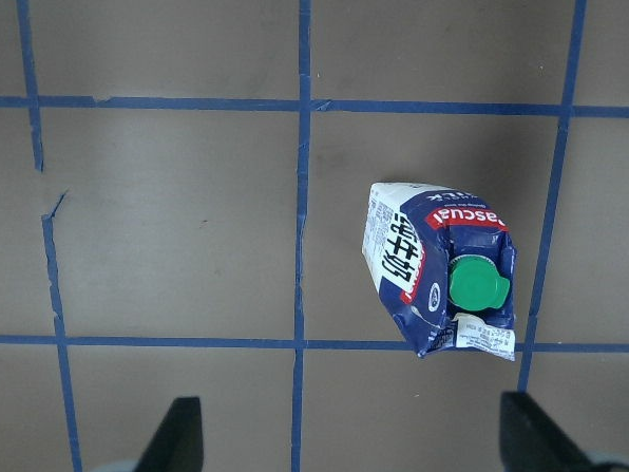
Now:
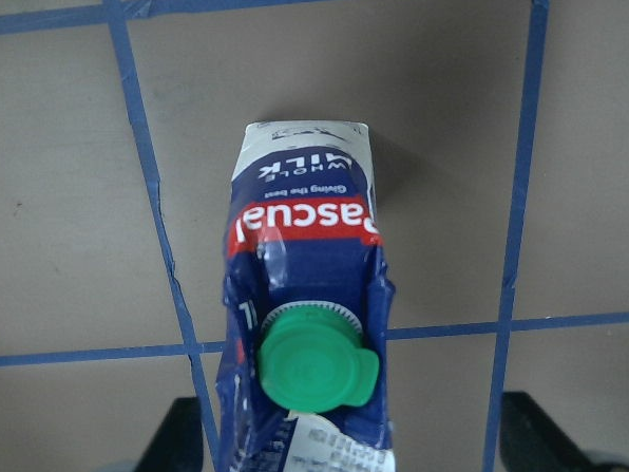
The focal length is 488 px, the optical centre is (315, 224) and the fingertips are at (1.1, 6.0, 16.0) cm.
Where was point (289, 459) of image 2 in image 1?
[458, 336]
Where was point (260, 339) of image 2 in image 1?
[451, 269]
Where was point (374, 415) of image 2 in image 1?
[503, 314]
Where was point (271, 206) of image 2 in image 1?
[452, 209]
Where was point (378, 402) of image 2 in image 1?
[507, 306]
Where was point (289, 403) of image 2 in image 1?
[463, 304]
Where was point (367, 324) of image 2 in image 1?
[501, 268]
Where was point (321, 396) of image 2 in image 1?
[479, 301]
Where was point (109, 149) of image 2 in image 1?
[277, 190]
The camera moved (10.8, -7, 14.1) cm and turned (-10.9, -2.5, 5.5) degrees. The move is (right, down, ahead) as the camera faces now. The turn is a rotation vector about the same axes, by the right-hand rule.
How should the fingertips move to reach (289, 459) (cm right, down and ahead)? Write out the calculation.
Match in image 1: (458, 336)
Lens distortion: small
With the camera's turn undone = (458, 336) rotated by (10.9, 2.5, -5.5) degrees = (484, 227)
Disparity in y = 227 - 459 = -232 px
Pixels from centre = 227 - 224 = 3 px
Depth = (focal length * move down - pixels from centre * move ahead) / disparity = (488 * (-7) - 3 * 14.1) / (-232) = (-3416 - 42.3) / (-232) = -3458.3 / (-232) = 14.9 cm
Right of the camera = (x - centre x) * depth / focal length = (289 - 315) * 14.9 / 488 = -0.8 cm
Down from the camera = (y - centre y) * depth / focal length = (459 - 224) * 14.9 / 488 = 7.2 cm
From the fingertips = (right, down, depth) - fingertips = (-0.8, 7.2, 14.9) - (1.1, 6.0, 16.0) = (-1.9, 1.2, -1.1) cm
Between the fingers? maybe
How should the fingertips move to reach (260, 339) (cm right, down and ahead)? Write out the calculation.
Match in image 1: (451, 269)
Lens distortion: small
With the camera's turn undone = (451, 269) rotated by (10.9, 2.5, -5.5) degrees = (474, 161)
Disparity in x = 474 - 260 = 214 px
Pixels from centre = 474 - 315 = 159 px
Depth = (focal length * move right - pixels from centre * move ahead) / disparity = (488 * 10.8 - 159 * 14.1) / 214 = (5270.4 - 2241.9) / 214 = 3028.5 / 214 = 14.2 cm
Right of the camera = (x - centre x) * depth / focal length = (260 - 315) * 14.2 / 488 = -1.6 cm
Down from the camera = (y - centre y) * depth / focal length = (339 - 224) * 14.2 / 488 = 3.3 cm
From the fingertips = (right, down, depth) - fingertips = (-1.6, 3.3, 14.2) - (1.1, 6.0, 16.0) = (-2.7, -2.7, -1.8) cm
Between the fingers? no
